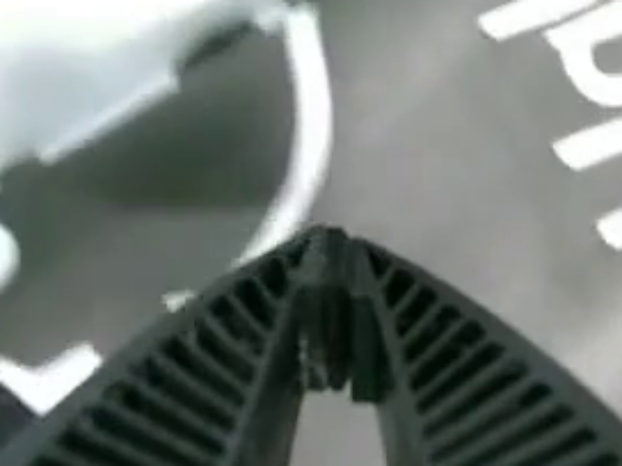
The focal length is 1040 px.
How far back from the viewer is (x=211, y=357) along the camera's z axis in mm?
109

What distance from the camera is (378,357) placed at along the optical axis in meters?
0.116

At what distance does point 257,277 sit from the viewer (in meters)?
0.121

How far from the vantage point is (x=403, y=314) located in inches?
4.58

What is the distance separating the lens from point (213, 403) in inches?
4.01

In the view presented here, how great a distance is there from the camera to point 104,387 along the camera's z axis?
10.3 cm

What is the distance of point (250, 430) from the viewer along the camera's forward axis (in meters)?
0.102
